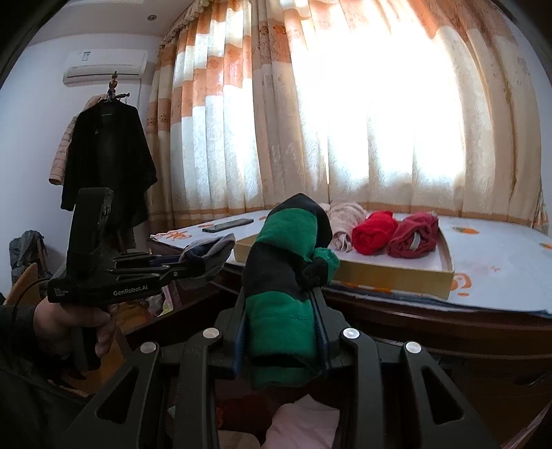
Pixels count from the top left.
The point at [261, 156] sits 0.89 metres from the camera.
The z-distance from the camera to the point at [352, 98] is 0.58 metres.
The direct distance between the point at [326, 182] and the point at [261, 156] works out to 0.32 metres.
